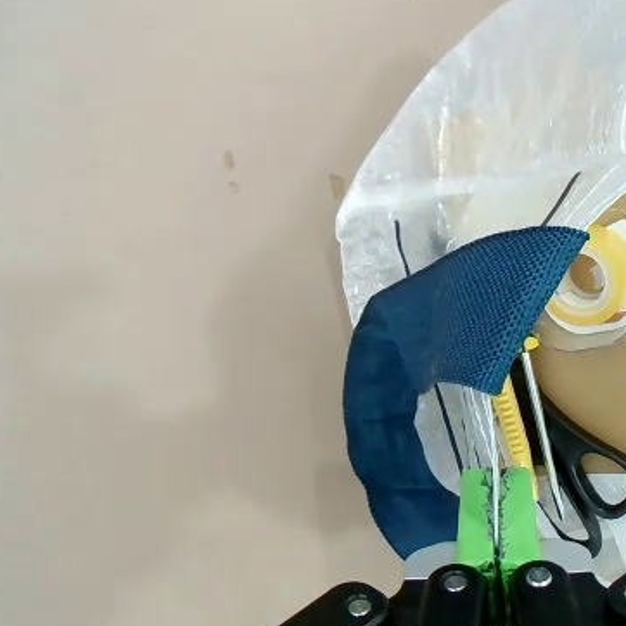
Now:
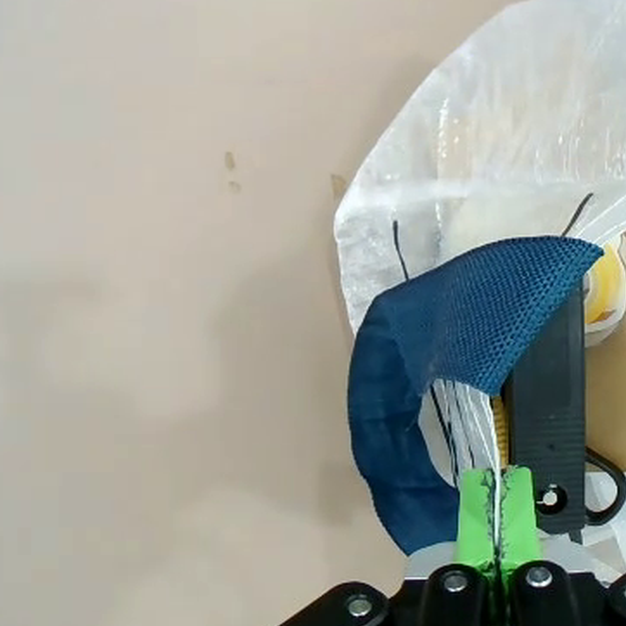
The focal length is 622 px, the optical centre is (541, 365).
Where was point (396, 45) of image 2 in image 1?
[395, 45]
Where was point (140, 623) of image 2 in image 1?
[139, 625]
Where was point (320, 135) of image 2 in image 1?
[319, 135]
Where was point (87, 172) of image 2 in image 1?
[84, 172]
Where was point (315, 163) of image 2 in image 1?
[313, 163]
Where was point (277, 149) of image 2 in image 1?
[275, 149]
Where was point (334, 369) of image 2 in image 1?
[333, 370]
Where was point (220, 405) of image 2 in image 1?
[218, 406]
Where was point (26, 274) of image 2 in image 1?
[24, 275]
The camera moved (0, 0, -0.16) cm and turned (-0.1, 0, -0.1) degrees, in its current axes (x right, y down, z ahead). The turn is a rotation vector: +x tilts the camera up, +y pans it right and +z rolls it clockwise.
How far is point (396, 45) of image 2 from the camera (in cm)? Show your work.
Match in image 1: (395, 45)
Lens distortion: too large to triangulate
Estimated depth ~ 32.9 cm
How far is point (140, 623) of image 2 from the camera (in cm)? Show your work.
Match in image 1: (139, 625)
Lens distortion: too large to triangulate
Estimated depth ~ 25.8 cm
